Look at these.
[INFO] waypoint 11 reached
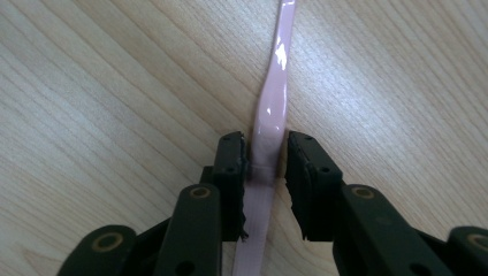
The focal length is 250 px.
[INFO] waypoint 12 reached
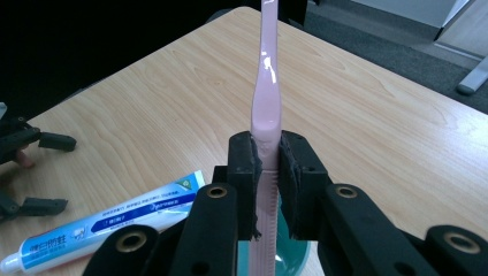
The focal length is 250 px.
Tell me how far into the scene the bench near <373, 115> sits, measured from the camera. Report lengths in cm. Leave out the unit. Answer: 33.3
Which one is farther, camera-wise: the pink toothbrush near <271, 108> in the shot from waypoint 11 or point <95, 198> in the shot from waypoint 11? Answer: point <95, 198> in the shot from waypoint 11
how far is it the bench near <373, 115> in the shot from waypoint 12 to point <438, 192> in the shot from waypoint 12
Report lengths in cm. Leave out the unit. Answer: 11.7
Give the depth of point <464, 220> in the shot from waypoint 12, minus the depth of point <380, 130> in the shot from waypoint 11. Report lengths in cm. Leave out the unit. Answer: 13.8
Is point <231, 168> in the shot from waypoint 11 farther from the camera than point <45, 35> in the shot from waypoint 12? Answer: No
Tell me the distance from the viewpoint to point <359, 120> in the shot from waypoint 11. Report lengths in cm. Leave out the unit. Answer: 10.8
